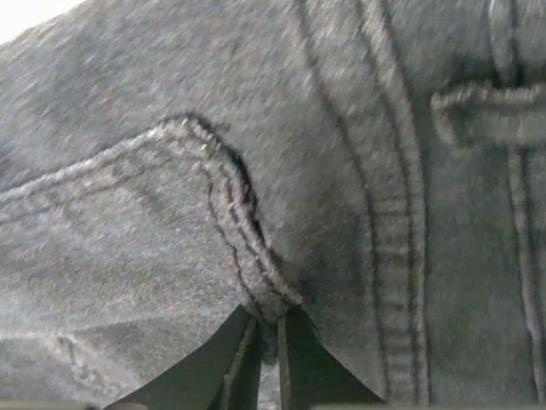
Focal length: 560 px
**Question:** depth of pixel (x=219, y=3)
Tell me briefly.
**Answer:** Estimated at 3.8in.

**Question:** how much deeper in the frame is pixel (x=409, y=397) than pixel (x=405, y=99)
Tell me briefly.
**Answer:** 1.8in, approximately.

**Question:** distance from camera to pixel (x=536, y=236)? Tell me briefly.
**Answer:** Roughly 4.2in.

